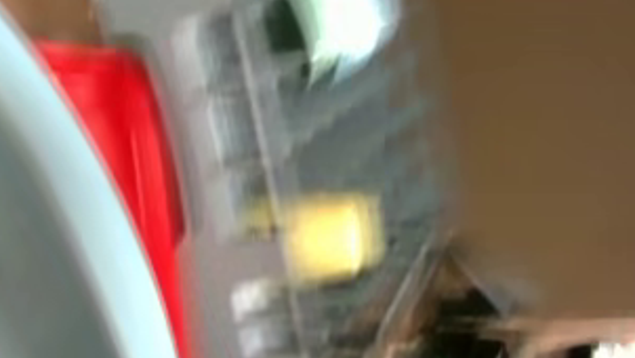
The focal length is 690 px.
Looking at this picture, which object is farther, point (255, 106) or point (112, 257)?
point (255, 106)

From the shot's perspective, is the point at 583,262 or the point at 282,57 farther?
the point at 583,262

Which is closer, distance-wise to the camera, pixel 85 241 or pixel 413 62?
pixel 85 241

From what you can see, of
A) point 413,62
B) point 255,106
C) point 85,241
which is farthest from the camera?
point 413,62

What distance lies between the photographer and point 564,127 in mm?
1018

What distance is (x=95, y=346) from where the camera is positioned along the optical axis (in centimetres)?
10.2

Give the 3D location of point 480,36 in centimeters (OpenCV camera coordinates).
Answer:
(21.9, -19.6, 102.2)

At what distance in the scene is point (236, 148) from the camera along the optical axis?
1.552 feet

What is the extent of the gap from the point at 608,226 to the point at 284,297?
0.681 metres

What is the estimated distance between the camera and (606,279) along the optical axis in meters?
1.045

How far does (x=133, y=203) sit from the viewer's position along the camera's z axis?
455mm

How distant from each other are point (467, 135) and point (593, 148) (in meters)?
0.162

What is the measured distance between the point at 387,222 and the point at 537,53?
0.321 m

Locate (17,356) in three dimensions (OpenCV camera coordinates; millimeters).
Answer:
(-51, 30, 108)

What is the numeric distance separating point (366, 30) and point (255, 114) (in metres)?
0.229

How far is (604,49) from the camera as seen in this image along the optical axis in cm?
98.3

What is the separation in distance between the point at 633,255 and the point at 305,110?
0.573 m

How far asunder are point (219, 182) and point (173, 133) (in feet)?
0.154

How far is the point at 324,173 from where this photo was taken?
73.6 centimetres

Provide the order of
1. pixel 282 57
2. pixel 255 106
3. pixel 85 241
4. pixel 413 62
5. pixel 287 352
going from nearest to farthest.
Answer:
pixel 85 241
pixel 255 106
pixel 287 352
pixel 282 57
pixel 413 62

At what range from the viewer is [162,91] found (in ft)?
1.522

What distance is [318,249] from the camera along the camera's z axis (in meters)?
0.514

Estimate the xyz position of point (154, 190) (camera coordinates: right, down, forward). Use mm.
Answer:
(-115, 8, 470)
